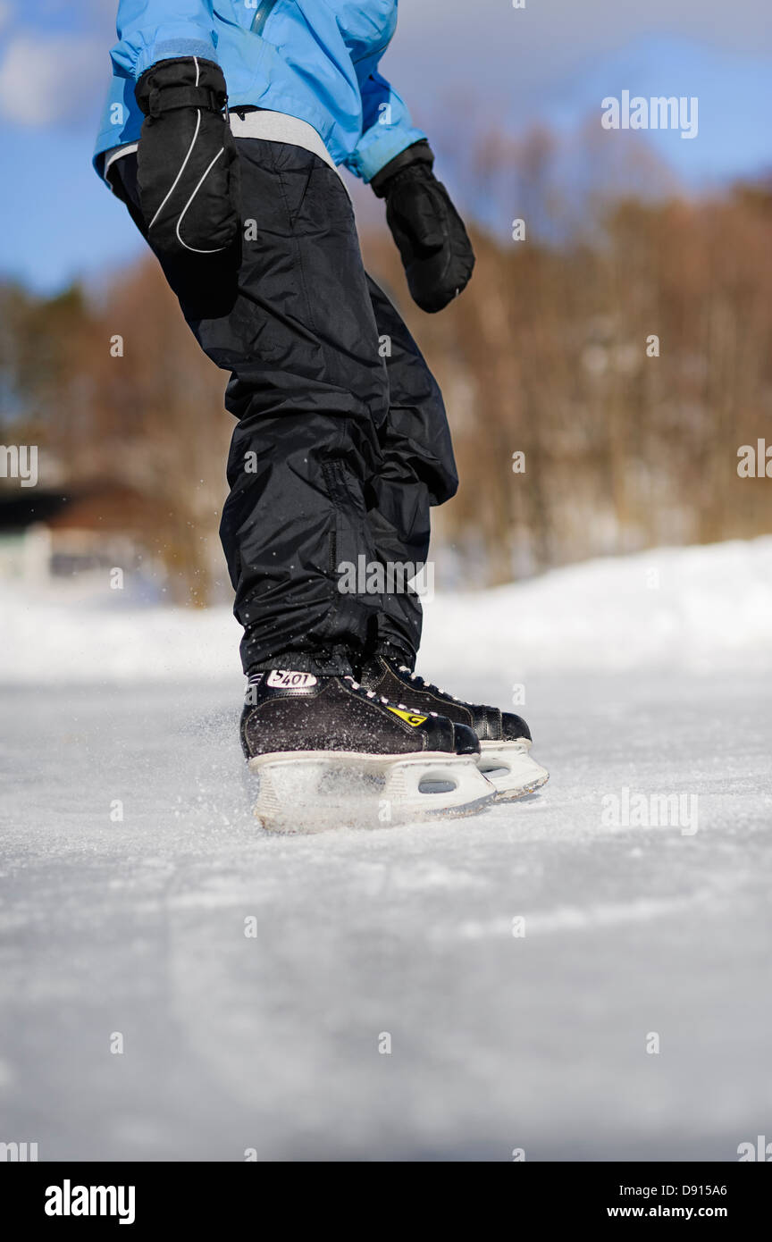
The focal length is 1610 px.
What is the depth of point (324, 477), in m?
1.705
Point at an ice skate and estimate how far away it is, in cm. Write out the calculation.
Location: (353, 757)
Endpoints: (241, 732), (491, 786)
Size in the image = √((491 − 241)² + (786 − 732)²) = 256 px
Actual size ≈ 26.8 cm
Distance = focal length × actual size / size in the image = 1610 × 26.8 / 256 = 168.5 cm
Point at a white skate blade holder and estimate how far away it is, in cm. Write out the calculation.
Location: (365, 787)
Endpoints: (258, 790), (491, 785)
Size in the image = √((491 − 258)² + (790 − 785)²) = 233 px
Actual size ≈ 24.3 cm
Distance = focal length × actual size / size in the image = 1610 × 24.3 / 233 = 167.9 cm
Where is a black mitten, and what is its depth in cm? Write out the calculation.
Location: (187, 158)
Endpoints: (181, 56), (191, 255)
Size in the image = √((191 − 181)² + (255 − 56)²) = 199 px
Actual size ≈ 20.1 cm
Distance = focal length × actual size / size in the image = 1610 × 20.1 / 199 = 162.6 cm
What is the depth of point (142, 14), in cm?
165.9
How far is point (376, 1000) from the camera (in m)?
1.170
